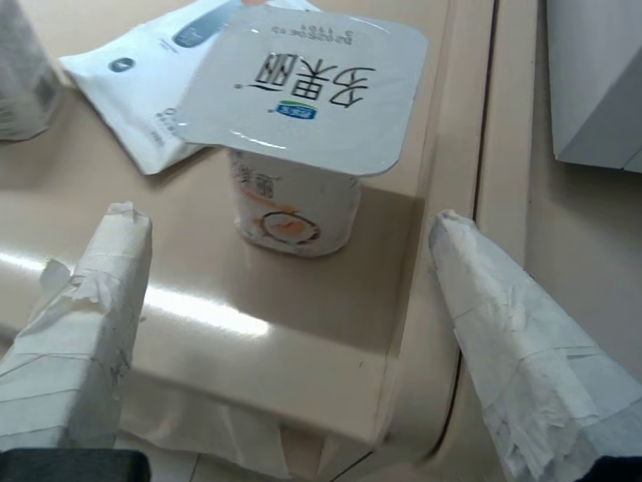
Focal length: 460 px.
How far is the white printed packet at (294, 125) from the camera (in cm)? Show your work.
Actual size: about 6.1 cm
Opposite edges: (184, 96), (399, 153)
Apparent size = sqrt((399 - 184)^2 + (153 - 96)^2) = 222 px
Depth = focal length * actual size / apparent size = 460 * 6.1 / 222 = 12.6 cm
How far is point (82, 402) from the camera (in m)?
0.07
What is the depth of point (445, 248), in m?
0.11
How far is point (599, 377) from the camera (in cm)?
7.3
